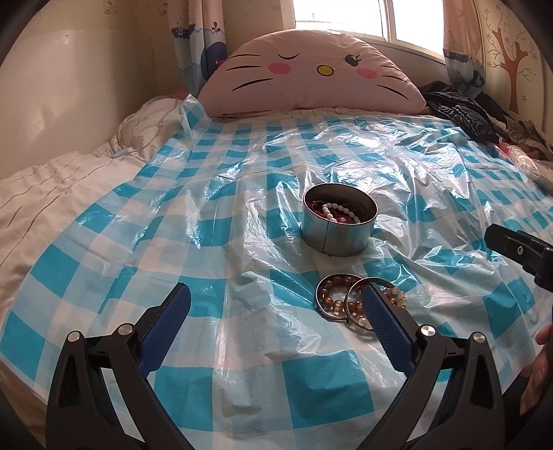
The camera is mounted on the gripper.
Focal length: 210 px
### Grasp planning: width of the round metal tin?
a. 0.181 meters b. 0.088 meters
b

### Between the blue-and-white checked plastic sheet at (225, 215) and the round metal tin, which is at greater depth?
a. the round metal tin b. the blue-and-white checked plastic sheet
b

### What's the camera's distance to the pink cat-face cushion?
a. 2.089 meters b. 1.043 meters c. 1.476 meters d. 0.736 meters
d

